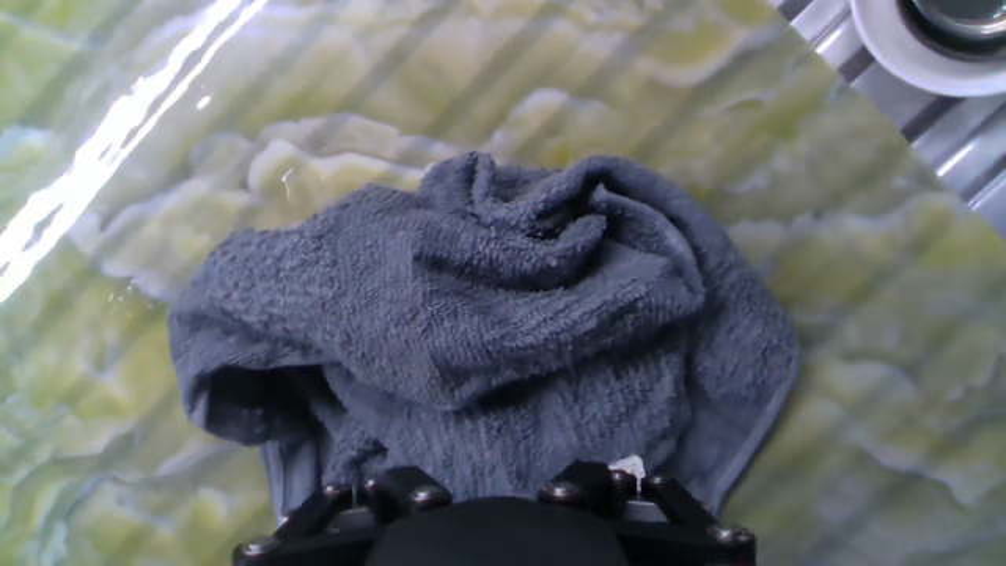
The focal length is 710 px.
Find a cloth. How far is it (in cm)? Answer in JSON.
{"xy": [505, 323], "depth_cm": 26.7}
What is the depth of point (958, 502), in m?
0.338
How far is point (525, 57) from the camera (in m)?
0.348
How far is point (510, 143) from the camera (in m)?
0.351
